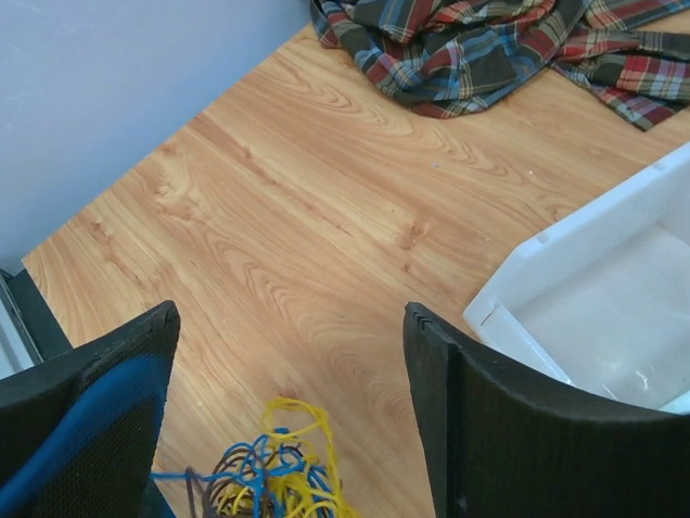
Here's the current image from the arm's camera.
- How big is the sideways gap from the hand to the white bin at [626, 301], and which way in mm?
= right by 229
- How far does the hand need to go straight ahead to be even with the plaid cloth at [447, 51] in mm? Leave out the unit.
= 367
- What forward distance along the approach axis separates the fingertips from the white bin in mm? Leave out the unit.
= 106
- Identify whether the plaid cloth is left or right of the gripper in the image.
= right
